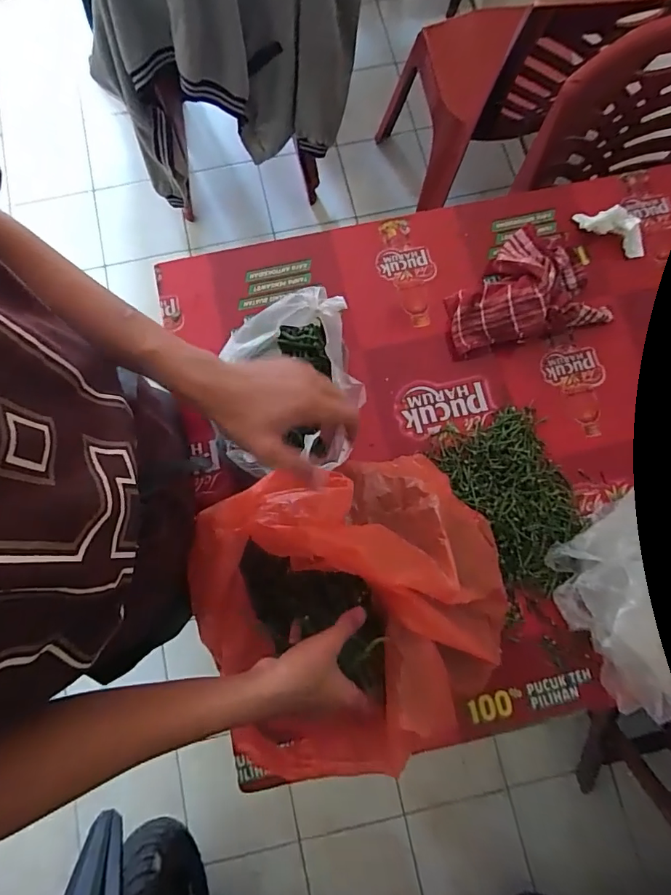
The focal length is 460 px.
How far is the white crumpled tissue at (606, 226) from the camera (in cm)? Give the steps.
Edges: (574, 214), (643, 256)
Physical size ≈ 13.6 cm
Apparent size = √((643 - 574)² + (256 - 214)²) = 81 px
Distance from the camera = focal length × physical size / apparent size = 460 × 13.6 / 81 = 77.2 cm
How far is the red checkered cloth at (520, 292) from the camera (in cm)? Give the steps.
Edges: (451, 350), (611, 312)
Physical size ≈ 26.5 cm
Apparent size = √((611 - 451)² + (350 - 312)²) = 164 px
Distance from the camera = focal length × physical size / apparent size = 460 × 26.5 / 164 = 74.3 cm
